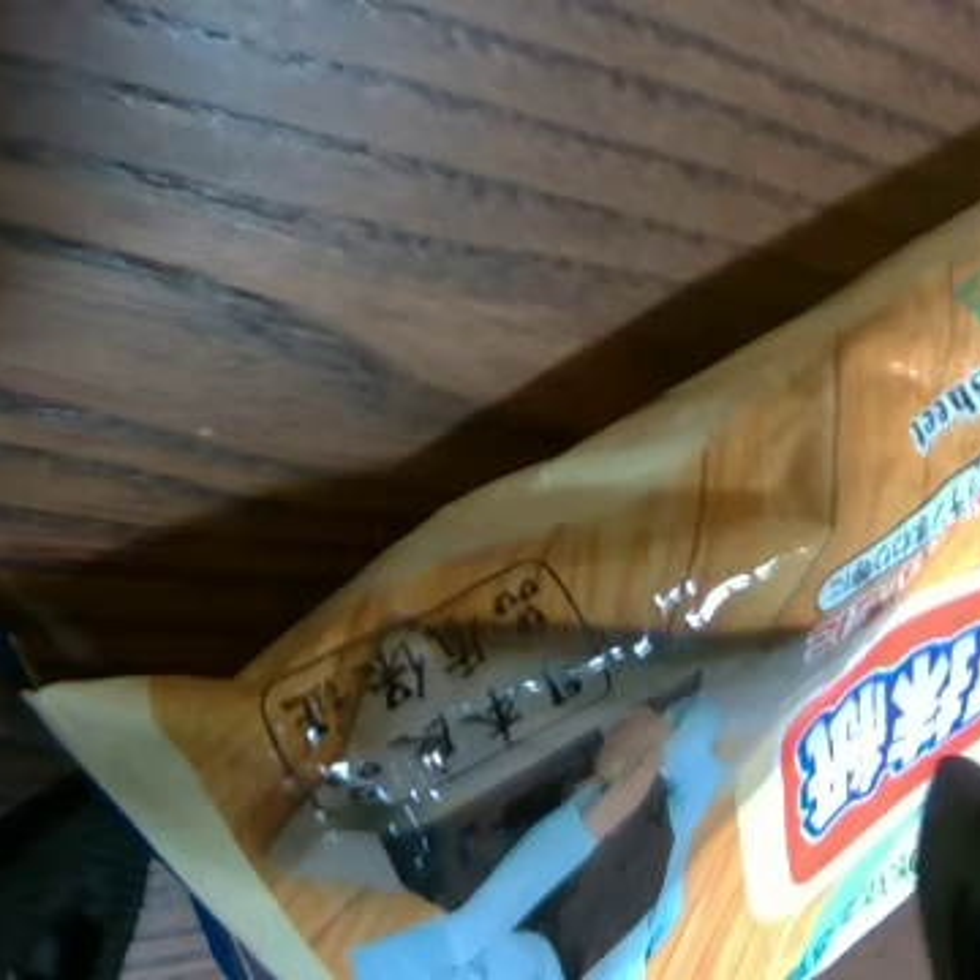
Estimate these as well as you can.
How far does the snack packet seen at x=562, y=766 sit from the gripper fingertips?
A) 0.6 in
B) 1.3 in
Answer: A
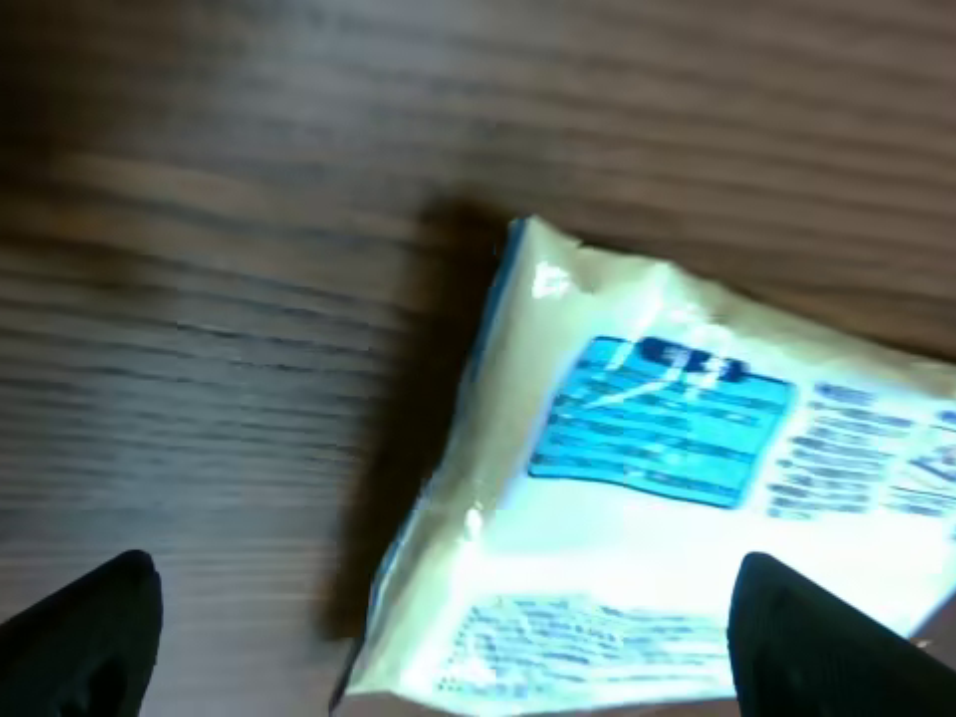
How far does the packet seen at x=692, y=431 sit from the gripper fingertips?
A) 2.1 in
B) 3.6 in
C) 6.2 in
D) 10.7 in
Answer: B
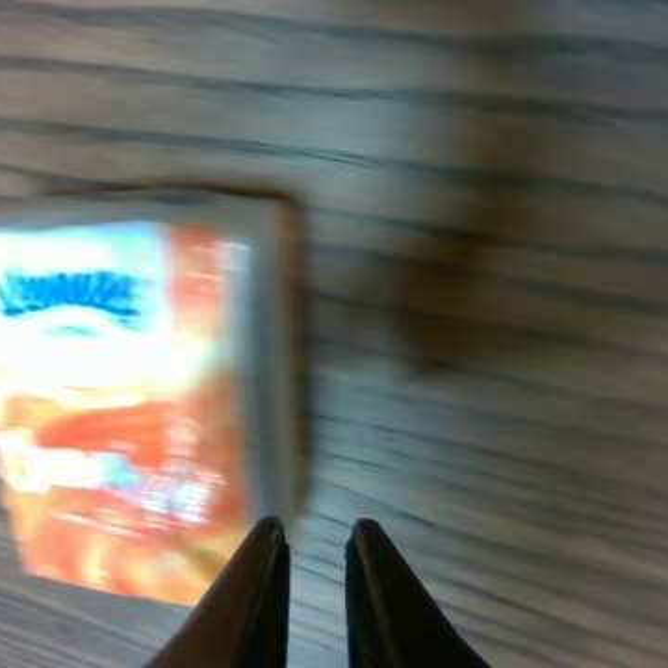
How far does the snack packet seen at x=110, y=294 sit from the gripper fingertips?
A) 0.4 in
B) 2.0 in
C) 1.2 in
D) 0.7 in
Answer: B
